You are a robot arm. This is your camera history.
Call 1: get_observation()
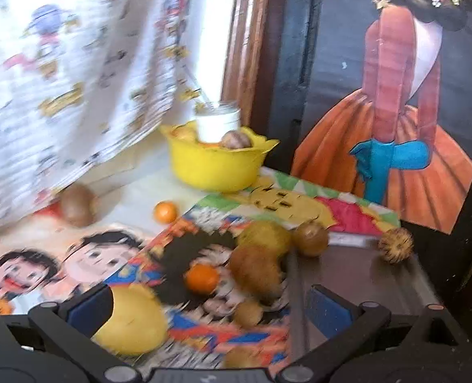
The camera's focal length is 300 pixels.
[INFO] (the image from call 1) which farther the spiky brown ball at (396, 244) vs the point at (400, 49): The point at (400, 49).
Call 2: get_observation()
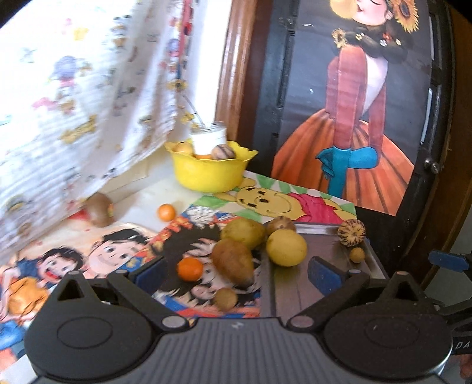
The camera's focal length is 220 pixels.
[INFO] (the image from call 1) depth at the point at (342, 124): 82.9 centimeters.
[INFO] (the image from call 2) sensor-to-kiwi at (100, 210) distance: 31.7 centimeters.
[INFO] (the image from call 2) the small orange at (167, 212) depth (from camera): 37.7 centimeters.
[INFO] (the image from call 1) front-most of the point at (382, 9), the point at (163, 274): The point at (163, 274).
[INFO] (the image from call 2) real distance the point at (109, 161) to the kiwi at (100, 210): 9.4 centimeters.
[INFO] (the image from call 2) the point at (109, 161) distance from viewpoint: 34.8 centimeters.
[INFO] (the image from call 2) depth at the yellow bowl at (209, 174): 46.1 centimeters.
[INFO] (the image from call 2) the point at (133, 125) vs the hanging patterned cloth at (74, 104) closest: The hanging patterned cloth at (74, 104).
